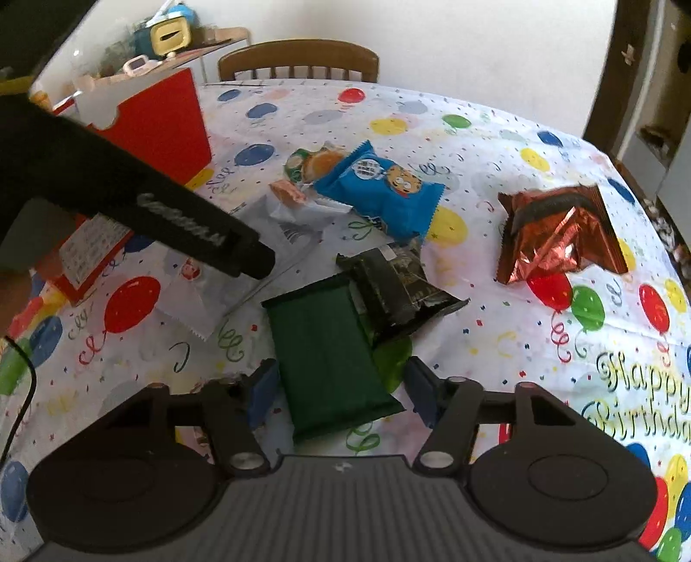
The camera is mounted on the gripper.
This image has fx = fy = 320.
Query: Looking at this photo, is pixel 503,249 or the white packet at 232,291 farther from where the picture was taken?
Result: Pixel 503,249
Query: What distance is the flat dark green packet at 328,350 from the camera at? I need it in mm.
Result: 160 mm
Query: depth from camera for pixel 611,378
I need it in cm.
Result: 14.7 cm
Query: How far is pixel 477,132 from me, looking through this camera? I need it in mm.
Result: 338 mm
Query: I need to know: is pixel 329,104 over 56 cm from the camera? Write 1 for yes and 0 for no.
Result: 0
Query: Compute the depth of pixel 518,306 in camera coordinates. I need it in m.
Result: 0.182 m
